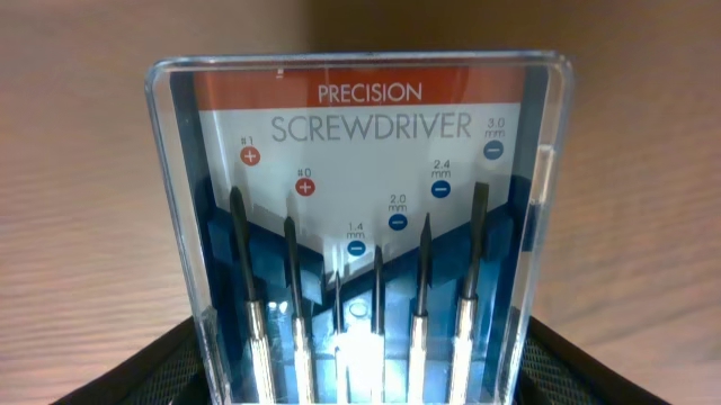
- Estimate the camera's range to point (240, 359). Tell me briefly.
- Looks like 2.9 inches.
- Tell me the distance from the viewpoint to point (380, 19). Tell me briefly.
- Depth: 4.4 inches.
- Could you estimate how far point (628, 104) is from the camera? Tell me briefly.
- Approximately 4.6 inches.
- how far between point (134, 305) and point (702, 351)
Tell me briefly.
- approx 9.8 inches
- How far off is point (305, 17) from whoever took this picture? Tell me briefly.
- Around 4.5 inches.
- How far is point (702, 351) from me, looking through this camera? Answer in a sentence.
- It's 6.1 inches away.
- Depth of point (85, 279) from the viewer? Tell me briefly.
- Roughly 6.3 inches from the viewpoint.
